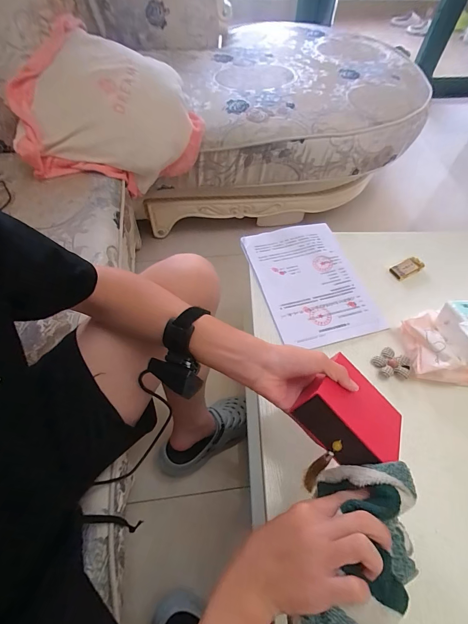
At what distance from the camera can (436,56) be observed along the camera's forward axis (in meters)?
1.994

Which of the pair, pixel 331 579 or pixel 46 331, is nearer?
pixel 331 579

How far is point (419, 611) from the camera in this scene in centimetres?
37.7

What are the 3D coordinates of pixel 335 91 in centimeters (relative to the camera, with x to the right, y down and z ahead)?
(33.5, -72.4, 105.4)

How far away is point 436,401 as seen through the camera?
0.514m

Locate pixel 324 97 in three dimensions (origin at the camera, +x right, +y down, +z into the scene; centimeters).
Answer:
(29.2, -69.4, 103.6)

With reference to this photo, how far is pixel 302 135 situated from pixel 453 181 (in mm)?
1337

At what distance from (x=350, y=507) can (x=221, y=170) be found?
96.1 cm

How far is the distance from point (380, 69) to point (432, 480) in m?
1.355

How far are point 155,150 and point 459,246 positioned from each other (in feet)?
2.684

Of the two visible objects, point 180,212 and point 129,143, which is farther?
point 180,212

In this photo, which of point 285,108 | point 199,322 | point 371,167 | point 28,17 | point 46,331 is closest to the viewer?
point 199,322

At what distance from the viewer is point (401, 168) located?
181.9cm

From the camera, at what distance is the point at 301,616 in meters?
0.254

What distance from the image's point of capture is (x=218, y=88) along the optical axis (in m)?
1.027

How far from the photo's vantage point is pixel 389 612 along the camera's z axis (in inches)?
9.46

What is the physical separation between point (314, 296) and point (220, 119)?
662 millimetres

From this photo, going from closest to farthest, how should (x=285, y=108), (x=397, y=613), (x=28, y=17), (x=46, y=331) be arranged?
(x=397, y=613)
(x=46, y=331)
(x=28, y=17)
(x=285, y=108)

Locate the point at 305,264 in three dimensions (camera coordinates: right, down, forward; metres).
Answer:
(0.154, -0.101, 0.677)

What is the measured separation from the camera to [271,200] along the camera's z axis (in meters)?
1.162

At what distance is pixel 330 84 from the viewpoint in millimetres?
1076

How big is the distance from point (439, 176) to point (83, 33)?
183.2 cm
